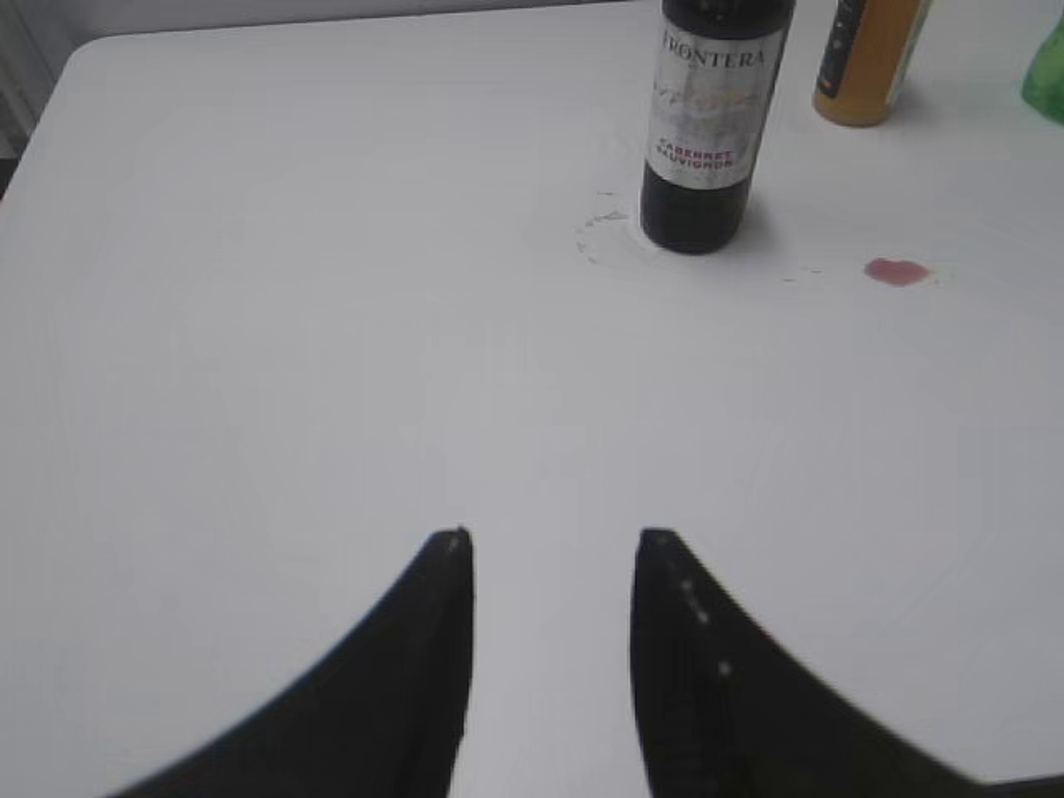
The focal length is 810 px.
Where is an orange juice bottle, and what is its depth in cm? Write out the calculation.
Position in the image: (868, 64)
Edges: (827, 46), (907, 69)
Size in the image = sqrt((907 - 827)**2 + (69 - 46)**2) = 83 px
Actual size ~ 5.0 cm
Depth = focal length * actual size / size in the image = 810 * 5.0 / 83 = 48.8 cm
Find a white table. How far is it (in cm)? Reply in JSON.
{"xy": [300, 333], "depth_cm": 42.5}
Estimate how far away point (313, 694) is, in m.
0.076
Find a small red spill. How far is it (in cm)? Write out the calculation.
Position in the image: (898, 271)
Edges: (865, 270), (927, 275)
Size in the image = sqrt((927 - 865)**2 + (275 - 270)**2) = 62 px
Actual size ~ 3.3 cm
Depth = focal length * actual size / size in the image = 810 * 3.3 / 62 = 43.1 cm
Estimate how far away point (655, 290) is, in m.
0.441
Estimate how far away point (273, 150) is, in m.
0.524
